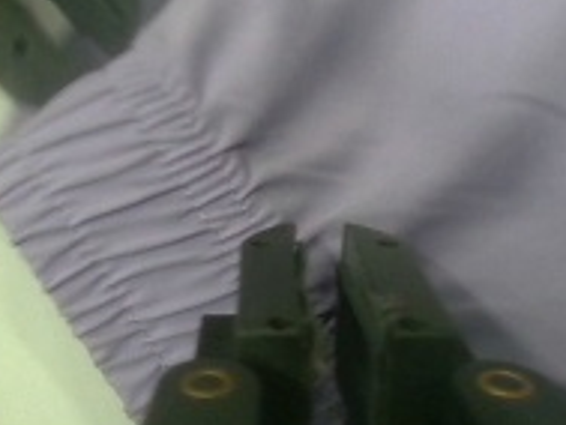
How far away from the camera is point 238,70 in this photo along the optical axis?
15.5 centimetres

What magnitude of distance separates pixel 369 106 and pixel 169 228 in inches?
2.06

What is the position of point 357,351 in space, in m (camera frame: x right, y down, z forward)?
(0.010, 0.019, 0.087)

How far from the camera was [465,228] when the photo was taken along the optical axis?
13.4cm

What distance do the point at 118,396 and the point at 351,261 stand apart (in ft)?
0.200

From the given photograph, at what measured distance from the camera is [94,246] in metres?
0.140

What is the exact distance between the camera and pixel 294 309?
0.275ft

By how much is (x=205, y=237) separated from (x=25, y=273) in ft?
0.180

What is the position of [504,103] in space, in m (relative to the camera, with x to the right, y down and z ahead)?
(0.044, -0.022, 0.133)

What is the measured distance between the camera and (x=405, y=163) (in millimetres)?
139

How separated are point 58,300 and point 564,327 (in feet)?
0.333

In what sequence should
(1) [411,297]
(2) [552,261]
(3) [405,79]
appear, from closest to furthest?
(1) [411,297] < (2) [552,261] < (3) [405,79]

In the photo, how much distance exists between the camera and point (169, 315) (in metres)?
0.134

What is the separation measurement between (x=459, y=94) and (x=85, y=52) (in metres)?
0.090

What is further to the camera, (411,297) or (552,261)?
(552,261)

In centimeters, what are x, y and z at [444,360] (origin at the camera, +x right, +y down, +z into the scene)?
(1.9, 1.8, 7.7)

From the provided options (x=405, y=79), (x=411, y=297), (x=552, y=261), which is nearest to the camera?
(x=411, y=297)

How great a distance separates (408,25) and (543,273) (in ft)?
0.208

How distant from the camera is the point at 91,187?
0.145 meters

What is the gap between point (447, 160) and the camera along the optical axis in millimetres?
134

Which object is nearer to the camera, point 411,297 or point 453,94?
point 411,297

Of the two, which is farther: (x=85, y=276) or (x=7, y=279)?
(x=7, y=279)

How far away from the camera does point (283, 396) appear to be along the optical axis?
7.7 centimetres
